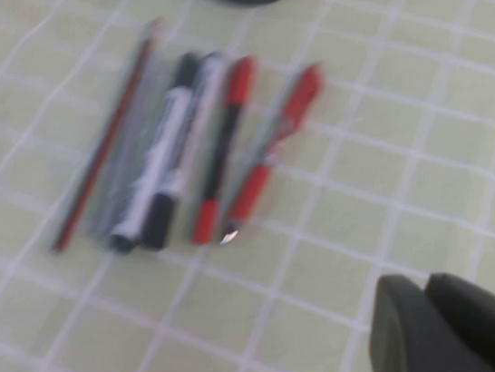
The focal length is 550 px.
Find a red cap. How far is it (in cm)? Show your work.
Position in the image: (244, 73)
Edges: (230, 77), (253, 82)
Apparent size = sqrt((253 - 230)^2 + (82 - 77)^2) = 24 px
True size: about 1.6 cm
Depth = focal length * true size / apparent size = 550 * 1.6 / 24 = 36.7 cm
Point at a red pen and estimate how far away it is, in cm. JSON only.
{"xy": [308, 87], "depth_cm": 35.9}
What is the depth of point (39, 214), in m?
0.328
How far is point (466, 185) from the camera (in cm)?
32.4
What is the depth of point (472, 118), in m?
0.348
